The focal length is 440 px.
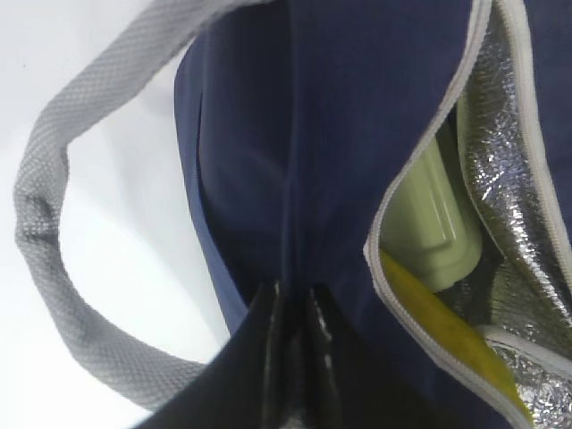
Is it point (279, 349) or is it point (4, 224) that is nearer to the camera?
point (279, 349)

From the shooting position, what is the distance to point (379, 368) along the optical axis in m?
0.078

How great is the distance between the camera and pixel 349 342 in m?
0.086

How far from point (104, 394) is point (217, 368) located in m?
0.242

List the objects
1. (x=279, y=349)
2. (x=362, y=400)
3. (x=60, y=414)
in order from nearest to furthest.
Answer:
(x=362, y=400) → (x=279, y=349) → (x=60, y=414)

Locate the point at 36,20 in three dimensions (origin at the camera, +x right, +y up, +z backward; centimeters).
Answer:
(-16.2, 11.7, -28.8)

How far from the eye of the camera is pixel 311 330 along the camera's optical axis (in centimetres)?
9.3

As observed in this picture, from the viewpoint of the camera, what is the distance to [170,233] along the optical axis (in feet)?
0.970

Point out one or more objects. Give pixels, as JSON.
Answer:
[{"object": "pale green lunch box lid", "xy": [433, 224]}]

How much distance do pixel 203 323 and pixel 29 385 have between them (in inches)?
4.20

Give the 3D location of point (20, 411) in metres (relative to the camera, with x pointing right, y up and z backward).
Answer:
(-0.159, -0.126, -0.264)

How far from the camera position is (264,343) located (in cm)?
8.6

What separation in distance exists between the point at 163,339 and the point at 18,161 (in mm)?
144

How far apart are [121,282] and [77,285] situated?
0.086 feet

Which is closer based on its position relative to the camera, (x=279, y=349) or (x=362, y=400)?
(x=362, y=400)

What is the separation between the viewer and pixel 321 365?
80mm

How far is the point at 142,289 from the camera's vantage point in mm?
288

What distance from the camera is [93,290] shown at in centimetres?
28.0
